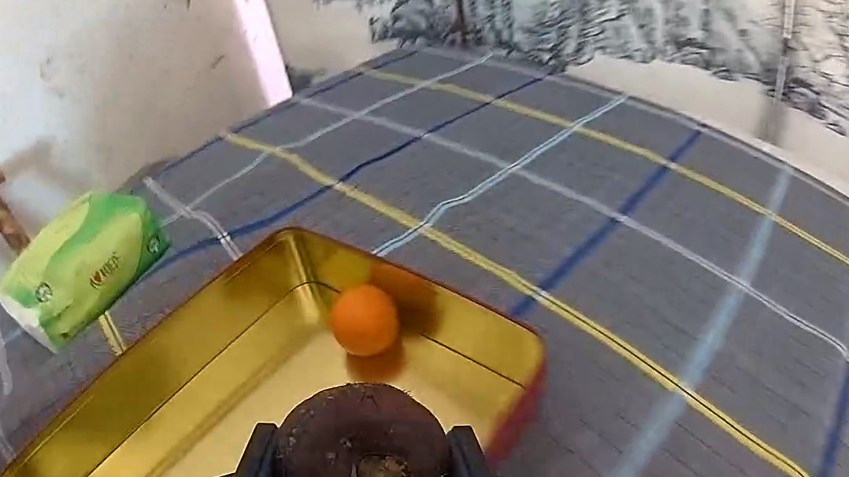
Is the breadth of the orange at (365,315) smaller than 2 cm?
No.
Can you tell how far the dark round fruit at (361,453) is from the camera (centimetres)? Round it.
10
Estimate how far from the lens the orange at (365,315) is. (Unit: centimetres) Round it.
25
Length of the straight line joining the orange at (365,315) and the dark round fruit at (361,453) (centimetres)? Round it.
15
